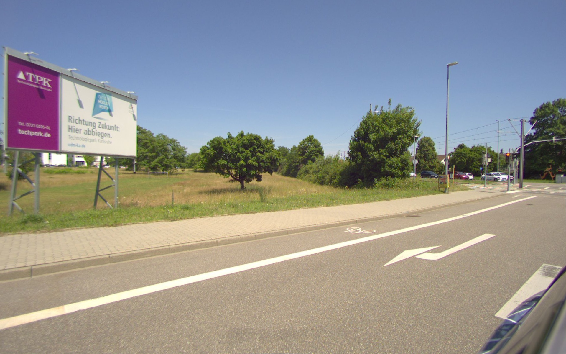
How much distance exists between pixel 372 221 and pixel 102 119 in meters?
15.8

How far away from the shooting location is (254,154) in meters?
36.2

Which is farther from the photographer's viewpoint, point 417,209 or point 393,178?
point 393,178

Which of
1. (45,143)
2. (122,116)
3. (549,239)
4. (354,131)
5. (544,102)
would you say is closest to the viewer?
(549,239)

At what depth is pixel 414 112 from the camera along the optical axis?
1350 inches

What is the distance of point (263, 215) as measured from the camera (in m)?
9.28

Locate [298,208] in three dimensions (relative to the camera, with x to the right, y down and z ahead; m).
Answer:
(0.73, 1.28, 11.08)

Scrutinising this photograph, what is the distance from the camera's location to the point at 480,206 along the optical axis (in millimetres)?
13818

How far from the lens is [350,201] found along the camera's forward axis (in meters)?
13.6

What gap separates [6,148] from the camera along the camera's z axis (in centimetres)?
1203

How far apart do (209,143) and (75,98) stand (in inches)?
573

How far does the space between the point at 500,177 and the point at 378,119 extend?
88.5ft

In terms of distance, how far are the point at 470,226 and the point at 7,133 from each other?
56.9 feet

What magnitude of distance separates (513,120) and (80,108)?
1537 inches

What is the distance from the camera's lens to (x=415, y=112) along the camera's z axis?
34570mm

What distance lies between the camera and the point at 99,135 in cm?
1677

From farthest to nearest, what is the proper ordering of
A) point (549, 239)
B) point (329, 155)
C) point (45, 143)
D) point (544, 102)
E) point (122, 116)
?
point (544, 102) > point (329, 155) > point (122, 116) > point (45, 143) > point (549, 239)

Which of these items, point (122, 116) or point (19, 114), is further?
point (122, 116)

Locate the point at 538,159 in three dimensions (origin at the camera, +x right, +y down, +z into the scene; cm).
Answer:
(6939, -363, 7844)

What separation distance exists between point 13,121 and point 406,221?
15899mm

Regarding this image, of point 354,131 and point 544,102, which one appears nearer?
point 354,131

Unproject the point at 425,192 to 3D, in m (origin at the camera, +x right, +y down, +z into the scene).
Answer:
(9.21, 1.13, 18.42)

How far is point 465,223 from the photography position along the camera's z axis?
928 centimetres
